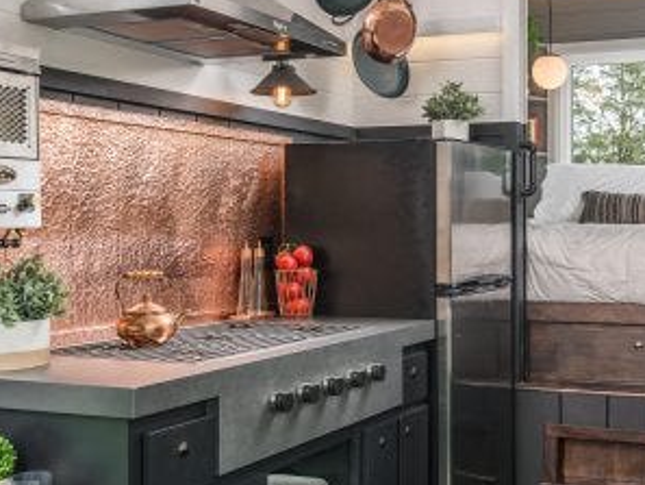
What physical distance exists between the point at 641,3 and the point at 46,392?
573 cm

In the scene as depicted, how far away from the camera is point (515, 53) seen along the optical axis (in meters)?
4.49

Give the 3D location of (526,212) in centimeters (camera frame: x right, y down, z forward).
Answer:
(91, -14, 472)

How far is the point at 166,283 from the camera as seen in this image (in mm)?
3655

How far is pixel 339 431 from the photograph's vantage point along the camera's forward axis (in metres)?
3.22

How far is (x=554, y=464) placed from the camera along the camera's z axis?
4317mm

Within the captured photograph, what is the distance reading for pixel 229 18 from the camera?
117 inches

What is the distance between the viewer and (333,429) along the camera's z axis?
3.15m

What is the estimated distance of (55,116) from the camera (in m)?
3.14

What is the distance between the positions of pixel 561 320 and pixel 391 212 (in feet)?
3.38

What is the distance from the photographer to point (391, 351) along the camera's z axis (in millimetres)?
3526

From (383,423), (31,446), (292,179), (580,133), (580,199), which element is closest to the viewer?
(31,446)

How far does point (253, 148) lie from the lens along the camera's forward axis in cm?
408

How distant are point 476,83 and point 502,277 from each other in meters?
0.86

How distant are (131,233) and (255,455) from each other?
999 millimetres

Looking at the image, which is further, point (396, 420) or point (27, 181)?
point (396, 420)

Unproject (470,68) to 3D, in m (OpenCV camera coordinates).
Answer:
(0.64, -0.75, 4.61)

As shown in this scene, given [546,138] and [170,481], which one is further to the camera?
[546,138]

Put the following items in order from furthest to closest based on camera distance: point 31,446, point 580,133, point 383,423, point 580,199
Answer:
point 580,133 > point 580,199 > point 383,423 > point 31,446

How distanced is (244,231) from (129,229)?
25.4 inches

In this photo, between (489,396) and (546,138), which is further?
(546,138)

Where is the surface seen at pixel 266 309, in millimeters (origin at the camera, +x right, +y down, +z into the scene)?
(-203, 247, 3986)

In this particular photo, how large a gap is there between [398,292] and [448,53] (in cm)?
129
